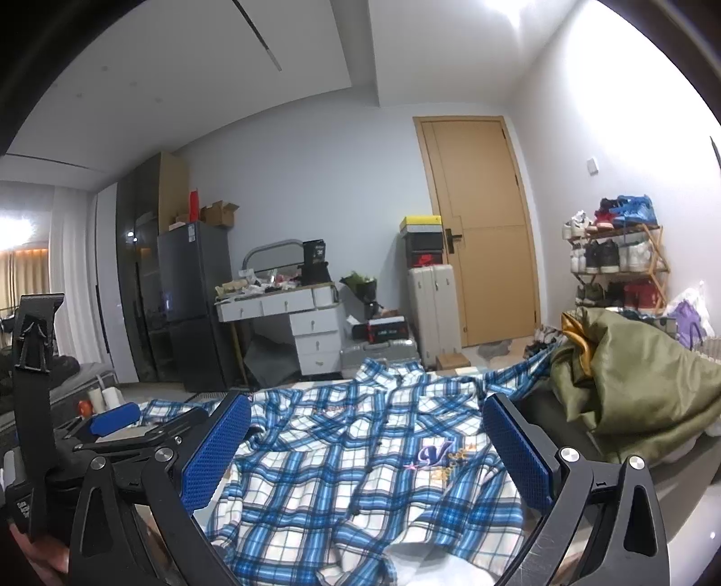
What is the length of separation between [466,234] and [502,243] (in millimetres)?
326

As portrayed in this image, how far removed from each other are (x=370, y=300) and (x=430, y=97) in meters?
1.83

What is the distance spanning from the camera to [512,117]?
182.2 cm

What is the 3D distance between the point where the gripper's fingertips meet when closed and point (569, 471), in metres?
0.09

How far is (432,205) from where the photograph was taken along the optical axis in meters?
2.06

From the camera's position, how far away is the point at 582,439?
0.28 meters

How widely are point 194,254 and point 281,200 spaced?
83.4cm

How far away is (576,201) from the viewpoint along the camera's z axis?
4.545 feet

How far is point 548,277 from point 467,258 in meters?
0.74

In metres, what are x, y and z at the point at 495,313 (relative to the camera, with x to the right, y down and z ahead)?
(1.051, 0.016, 2.142)

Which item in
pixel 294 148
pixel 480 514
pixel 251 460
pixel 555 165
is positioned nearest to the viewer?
pixel 480 514

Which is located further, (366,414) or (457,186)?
(457,186)

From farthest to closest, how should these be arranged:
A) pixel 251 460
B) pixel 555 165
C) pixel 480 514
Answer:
pixel 555 165
pixel 251 460
pixel 480 514

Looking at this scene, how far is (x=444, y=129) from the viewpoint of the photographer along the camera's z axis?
194.7 centimetres

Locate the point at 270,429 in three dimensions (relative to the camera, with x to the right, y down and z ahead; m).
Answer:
(-0.216, 0.259, 0.555)

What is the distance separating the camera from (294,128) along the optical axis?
6.588ft

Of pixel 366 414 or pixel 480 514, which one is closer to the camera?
pixel 480 514

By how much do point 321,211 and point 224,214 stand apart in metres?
0.83

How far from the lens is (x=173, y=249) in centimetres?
176.6

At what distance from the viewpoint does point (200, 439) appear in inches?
2.90

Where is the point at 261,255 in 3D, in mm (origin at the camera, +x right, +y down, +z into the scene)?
(-877, -462, 2162)

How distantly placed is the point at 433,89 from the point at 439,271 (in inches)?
61.70

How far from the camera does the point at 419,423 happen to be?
1.698ft

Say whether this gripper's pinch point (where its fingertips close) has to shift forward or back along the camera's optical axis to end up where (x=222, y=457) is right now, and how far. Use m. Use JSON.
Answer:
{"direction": "back", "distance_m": 0.049}

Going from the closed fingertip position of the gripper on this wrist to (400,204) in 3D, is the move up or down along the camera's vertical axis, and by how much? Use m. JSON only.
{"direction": "up", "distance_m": 0.874}

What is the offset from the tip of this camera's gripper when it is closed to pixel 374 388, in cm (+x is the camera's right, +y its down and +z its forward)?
(1.6, 16.2, 58.3)

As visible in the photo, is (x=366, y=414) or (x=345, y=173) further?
(x=345, y=173)
